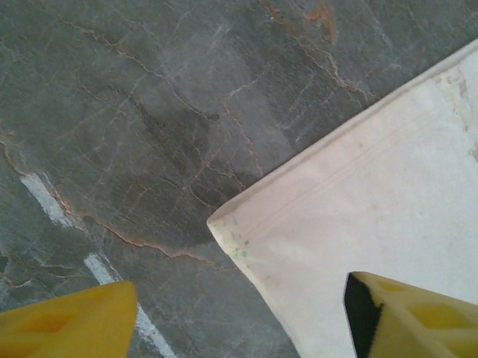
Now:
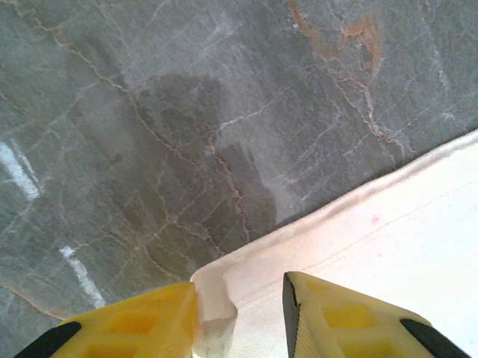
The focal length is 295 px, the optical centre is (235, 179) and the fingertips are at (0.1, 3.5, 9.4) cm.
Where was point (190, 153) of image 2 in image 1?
[212, 115]
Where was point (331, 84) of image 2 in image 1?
[304, 54]
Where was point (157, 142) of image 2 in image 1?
[189, 110]
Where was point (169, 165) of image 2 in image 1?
[199, 125]
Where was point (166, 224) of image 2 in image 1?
[202, 168]
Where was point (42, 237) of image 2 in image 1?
[120, 186]
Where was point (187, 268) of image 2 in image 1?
[220, 199]
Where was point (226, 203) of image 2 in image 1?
[242, 149]
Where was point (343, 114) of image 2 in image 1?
[316, 74]
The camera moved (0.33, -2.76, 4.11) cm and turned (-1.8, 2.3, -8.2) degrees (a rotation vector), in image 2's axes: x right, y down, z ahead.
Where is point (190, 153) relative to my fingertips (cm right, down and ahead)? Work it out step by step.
Match in image 1: (212, 115)
Lens distortion: small
Without the rotation = (212, 115) rotated by (1.8, -2.3, 8.2) degrees = (210, 102)
Disparity in y = 102 - 153 = -51 px
Pixels from centre = 102 - 179 = -77 px
Depth = (focal length * move down - pixels from centre * move ahead) / disparity = (295 * (-2.76) - (-77) * 4.11) / (-51) = (-814.2 - (-316.47)) / (-51) = -497.73 / (-51) = 9.8 cm
Right of the camera = (x - centre x) * depth / focal length = (190 - 235) * 9.8 / 295 = -1.5 cm
Down from the camera = (y - centre y) * depth / focal length = (153 - 179) * 9.8 / 295 = -0.9 cm
Offset = (right, down, depth) - fingertips = (-1.5, -0.9, 9.8) - (0.1, 3.5, 9.4) = (-1.6, -4.4, 0.4) cm
Between the fingers? no
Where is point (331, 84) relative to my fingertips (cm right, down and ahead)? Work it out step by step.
Match in image 1: (304, 54)
Lens distortion: small
Without the rotation = (304, 54) rotated by (1.8, -2.3, 8.2) degrees = (310, 55)
Disparity in y = 55 - 84 = -29 px
Pixels from centre = 55 - 179 = -124 px
Depth = (focal length * move down - pixels from centre * move ahead) / disparity = (295 * (-2.76) - (-124) * 4.11) / (-29) = (-814.2 - (-509.64)) / (-29) = -304.56 / (-29) = 10.5 cm
Right of the camera = (x - centre x) * depth / focal length = (331 - 235) * 10.5 / 295 = 3.4 cm
Down from the camera = (y - centre y) * depth / focal length = (84 - 179) * 10.5 / 295 = -3.4 cm
Offset = (right, down, depth) - fingertips = (3.4, -3.4, 10.5) - (0.1, 3.5, 9.4) = (3.3, -6.9, 1.1) cm
Between the fingers? no
